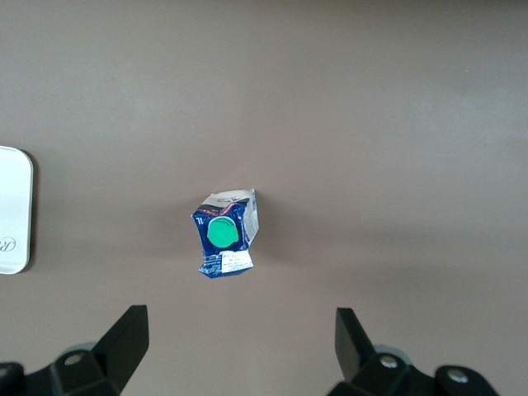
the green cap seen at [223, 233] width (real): 34 mm
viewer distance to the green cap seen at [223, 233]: 346 mm
